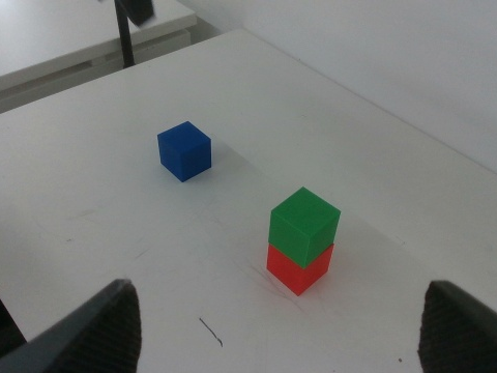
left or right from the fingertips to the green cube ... Right
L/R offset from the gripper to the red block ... Right by 32 millimetres
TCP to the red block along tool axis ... 334 millimetres
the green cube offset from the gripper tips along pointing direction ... 319 millimetres
